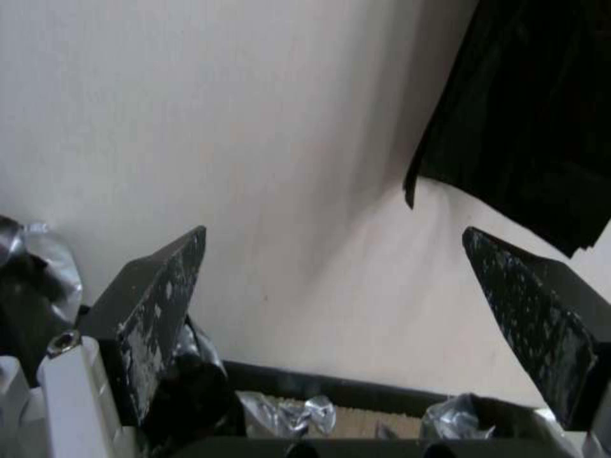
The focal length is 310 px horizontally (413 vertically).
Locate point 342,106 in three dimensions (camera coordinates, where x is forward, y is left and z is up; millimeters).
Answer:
(378, -45, 113)

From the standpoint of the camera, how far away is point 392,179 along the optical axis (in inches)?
16.76

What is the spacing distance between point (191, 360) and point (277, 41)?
0.283m

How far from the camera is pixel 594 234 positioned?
333mm

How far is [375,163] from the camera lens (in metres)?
0.413

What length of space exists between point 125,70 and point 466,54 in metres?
0.350

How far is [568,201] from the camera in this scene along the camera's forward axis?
0.344 metres

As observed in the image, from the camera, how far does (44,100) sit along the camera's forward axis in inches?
13.45

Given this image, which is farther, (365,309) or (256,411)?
(365,309)

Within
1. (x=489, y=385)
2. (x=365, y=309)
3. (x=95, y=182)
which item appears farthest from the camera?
(x=489, y=385)

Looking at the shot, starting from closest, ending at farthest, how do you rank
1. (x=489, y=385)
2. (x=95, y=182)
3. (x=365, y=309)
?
1. (x=95, y=182)
2. (x=365, y=309)
3. (x=489, y=385)

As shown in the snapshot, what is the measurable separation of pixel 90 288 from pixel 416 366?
0.560 metres

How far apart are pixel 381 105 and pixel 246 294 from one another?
0.283 m

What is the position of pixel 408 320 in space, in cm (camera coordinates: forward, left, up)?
(53.8, -17.8, -11.9)

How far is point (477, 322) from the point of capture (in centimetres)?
55.6

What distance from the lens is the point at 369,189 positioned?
0.428 metres

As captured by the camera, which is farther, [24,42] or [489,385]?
[489,385]

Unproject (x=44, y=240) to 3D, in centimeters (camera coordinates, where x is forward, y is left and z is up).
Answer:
(37.8, 32.5, -0.9)

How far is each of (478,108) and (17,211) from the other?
584 mm

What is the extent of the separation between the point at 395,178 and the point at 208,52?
0.865ft

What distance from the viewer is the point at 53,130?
355mm

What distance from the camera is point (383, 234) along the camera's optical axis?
461 millimetres
